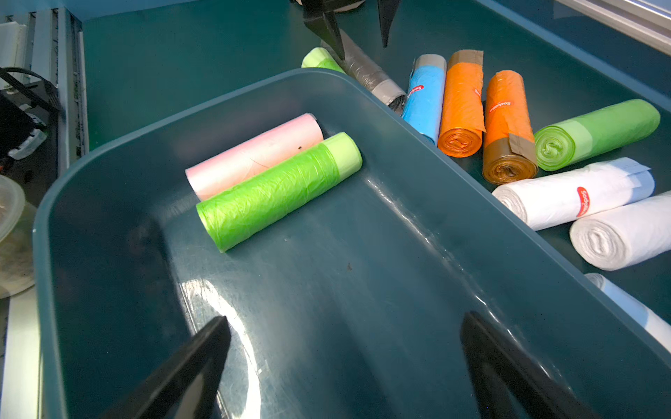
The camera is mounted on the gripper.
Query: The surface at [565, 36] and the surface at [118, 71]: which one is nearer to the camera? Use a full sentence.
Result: In the depth comparison of the surface at [565, 36] and the surface at [118, 71], the closer one is the surface at [118, 71].
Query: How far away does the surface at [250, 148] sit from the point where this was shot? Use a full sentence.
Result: The surface at [250, 148] has a depth from the camera of 223 mm.
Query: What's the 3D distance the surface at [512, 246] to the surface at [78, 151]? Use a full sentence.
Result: The real-world distance between the surface at [512, 246] and the surface at [78, 151] is approximately 424 mm.
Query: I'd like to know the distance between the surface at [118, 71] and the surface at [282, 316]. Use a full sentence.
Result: A string stretched from the surface at [118, 71] to the surface at [282, 316] would measure 395 mm.
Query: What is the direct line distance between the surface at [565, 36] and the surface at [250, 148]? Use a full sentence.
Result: The direct distance between the surface at [565, 36] and the surface at [250, 148] works out to 569 mm.
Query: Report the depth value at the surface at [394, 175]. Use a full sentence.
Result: The estimated depth of the surface at [394, 175] from the camera is 230 mm.
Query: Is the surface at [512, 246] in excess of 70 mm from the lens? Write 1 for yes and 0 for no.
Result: 1
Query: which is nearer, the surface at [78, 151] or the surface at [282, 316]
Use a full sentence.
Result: Between the surface at [78, 151] and the surface at [282, 316], the one closer to the camera is the surface at [282, 316].
